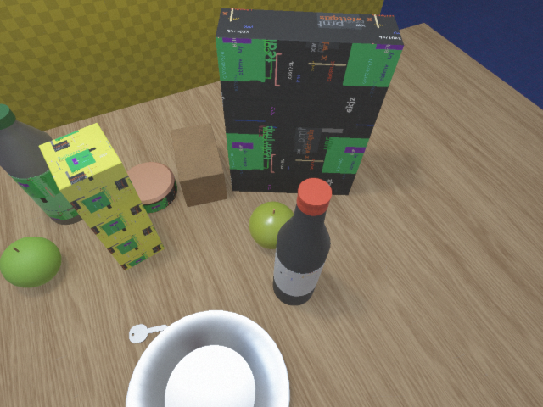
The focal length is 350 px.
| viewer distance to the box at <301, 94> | 41.9 centimeters |
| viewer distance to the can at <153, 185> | 54.8 centimeters |
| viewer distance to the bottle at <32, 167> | 43.6 centimeters |
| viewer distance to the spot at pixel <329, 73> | 39.4 centimeters |
